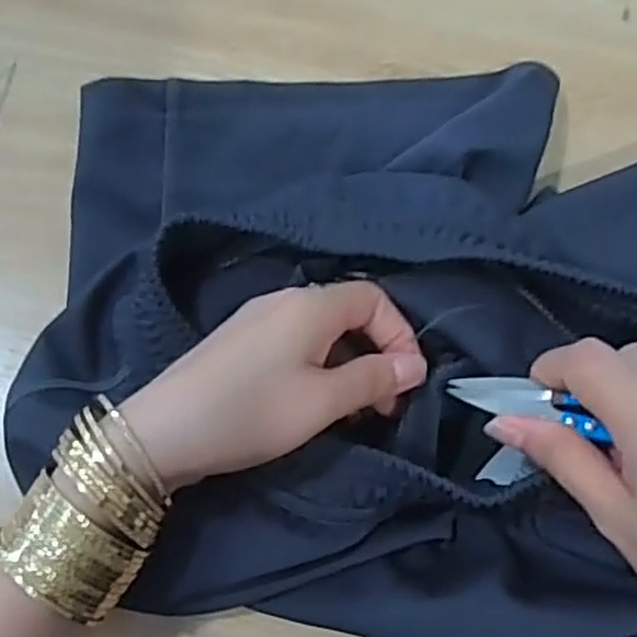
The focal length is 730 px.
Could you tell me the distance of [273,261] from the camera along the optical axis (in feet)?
1.087

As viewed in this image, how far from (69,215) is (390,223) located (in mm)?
154

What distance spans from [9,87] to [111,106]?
2.28 inches

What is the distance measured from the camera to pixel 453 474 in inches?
13.45

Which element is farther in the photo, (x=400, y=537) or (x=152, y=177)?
(x=152, y=177)

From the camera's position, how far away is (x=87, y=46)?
381 millimetres

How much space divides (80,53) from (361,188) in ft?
0.522

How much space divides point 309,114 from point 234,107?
1.46 inches

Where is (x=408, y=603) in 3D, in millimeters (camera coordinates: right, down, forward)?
(36, 117, 290)

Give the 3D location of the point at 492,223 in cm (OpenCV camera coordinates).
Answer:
(7.3, -3.9, 33.7)

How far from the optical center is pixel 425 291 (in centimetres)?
32.5

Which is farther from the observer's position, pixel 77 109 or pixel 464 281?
pixel 77 109

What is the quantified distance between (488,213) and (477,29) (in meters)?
0.112

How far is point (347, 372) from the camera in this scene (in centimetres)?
28.4

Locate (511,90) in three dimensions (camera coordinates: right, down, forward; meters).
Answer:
(0.084, -0.099, 0.362)

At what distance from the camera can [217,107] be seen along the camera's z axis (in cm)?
36.5

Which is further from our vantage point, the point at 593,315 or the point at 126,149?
the point at 126,149

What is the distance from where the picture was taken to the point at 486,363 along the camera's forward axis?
31.8 centimetres

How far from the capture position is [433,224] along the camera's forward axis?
32.7cm

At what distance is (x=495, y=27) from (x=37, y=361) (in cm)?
27.4

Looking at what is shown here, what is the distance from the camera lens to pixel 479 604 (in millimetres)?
286
